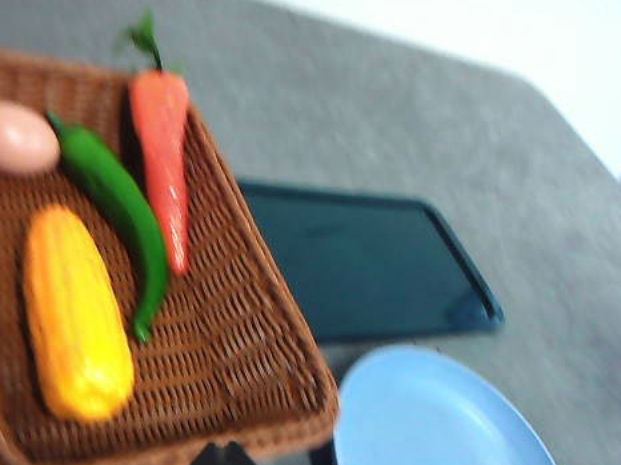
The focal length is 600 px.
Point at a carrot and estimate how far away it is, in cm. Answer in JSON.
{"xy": [163, 153], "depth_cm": 42.4}
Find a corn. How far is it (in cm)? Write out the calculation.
Pixel: (76, 316)
Opposite edges: (29, 321), (117, 305)
Size in the image = √((117 - 29)² + (321 - 305)²) = 89 px
Real size ≈ 4.6 cm
Depth = focal length × real size / size in the image = 600 × 4.6 / 89 = 31.0 cm
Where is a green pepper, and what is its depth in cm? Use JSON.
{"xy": [115, 207], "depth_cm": 41.1}
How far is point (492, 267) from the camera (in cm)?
65.2
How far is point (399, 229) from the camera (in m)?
0.605
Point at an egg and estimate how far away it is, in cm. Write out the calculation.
Pixel: (8, 136)
Opposite edges: (9, 101), (9, 173)
Size in the image = 173 - 101 = 72 px
Real size ≈ 4.6 cm
Depth = focal length × real size / size in the image = 600 × 4.6 / 72 = 38.3 cm
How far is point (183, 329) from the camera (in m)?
0.394
